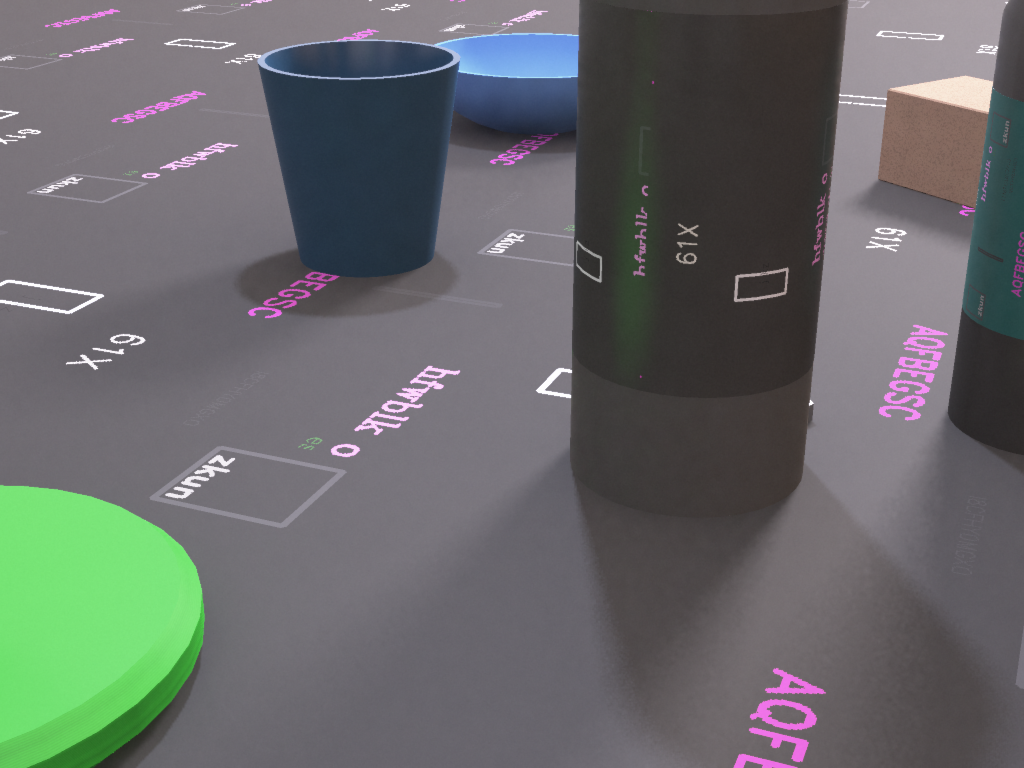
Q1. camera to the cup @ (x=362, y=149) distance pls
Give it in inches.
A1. 23.7 inches

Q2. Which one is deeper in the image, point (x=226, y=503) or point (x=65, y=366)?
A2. Point (x=65, y=366)

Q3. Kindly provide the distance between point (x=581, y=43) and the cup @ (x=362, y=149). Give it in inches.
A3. 8.2 inches

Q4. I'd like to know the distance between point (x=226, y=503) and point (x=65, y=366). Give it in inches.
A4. 5.3 inches

